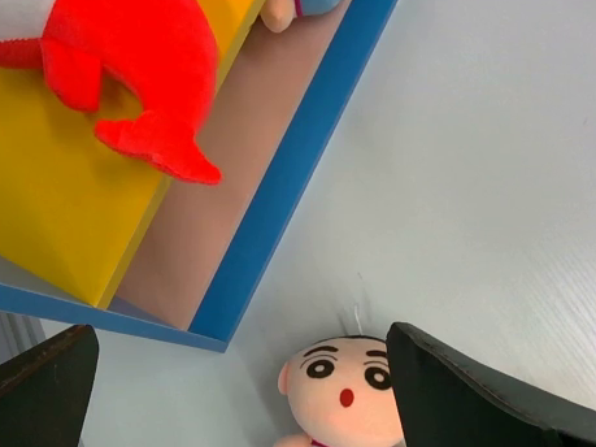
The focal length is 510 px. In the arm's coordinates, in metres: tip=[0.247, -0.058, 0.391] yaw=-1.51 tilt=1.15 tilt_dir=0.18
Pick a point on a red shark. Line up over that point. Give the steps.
Red shark: at (74, 25)
Spot straight below the gripper: (336, 384)
Gap right in the image ≈ -0.098 m
Gap up in the image ≈ 0.165 m
Image right, in the arm's axes = (cos(yaw), sin(yaw)) = (cos(-1.51), sin(-1.51)) = (0.061, -0.998)
Image up, in the arm's axes = (-sin(yaw), cos(yaw)) = (0.998, 0.061)
Move = gap right * image right + gap up * image up = -0.098 * (0.061, -0.998) + 0.165 * (0.998, 0.061) = (0.159, 0.108) m
New position = tip + move = (0.247, -0.058) + (0.159, 0.108) = (0.406, 0.050) m
Distance to move = sqrt(0.159^2 + 0.108^2) = 0.192 m
Lined up before the move (within 0.02 m)? 0.192 >= 0.02, so no
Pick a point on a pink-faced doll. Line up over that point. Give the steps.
Pink-faced doll: at (344, 428)
Spot straight below the gripper: (336, 384)
Gap right in the image ≈ 0.004 m
Gap up in the image ≈ -0.034 m
Image right, in the arm's axes = (cos(yaw), sin(yaw)) = (cos(-1.51), sin(-1.51)) = (0.061, -0.998)
Image up, in the arm's axes = (-sin(yaw), cos(yaw)) = (0.998, 0.061)
Move = gap right * image right + gap up * image up = 0.004 * (0.061, -0.998) + (-0.034) * (0.998, 0.061) = (-0.034, -0.006) m
New position = tip + move = (0.247, -0.058) + (-0.034, -0.006) = (0.213, -0.064) m
Distance to move = sqrt((-0.034)^2 + (-0.006)^2) = 0.035 m
Lined up before the move (within 0.02 m)? 0.035 >= 0.02, so no
